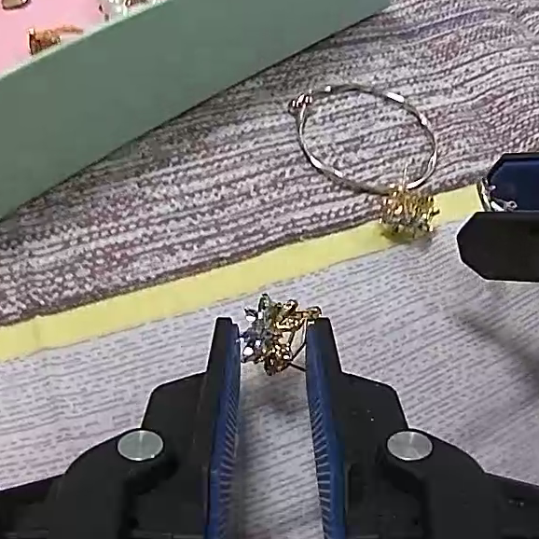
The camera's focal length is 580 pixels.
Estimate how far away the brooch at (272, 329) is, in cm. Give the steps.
Actual span ≈ 1.7 cm
Edge pixels: (255, 364), (287, 300)
Apparent span = √((287 − 255)² + (364 − 300)²) = 72 px
Depth = focal length × actual span ÷ apparent span = 580 × 1.7 ÷ 72 = 13.7 cm
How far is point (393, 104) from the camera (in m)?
0.211
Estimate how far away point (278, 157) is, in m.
0.189
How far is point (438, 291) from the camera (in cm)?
15.8
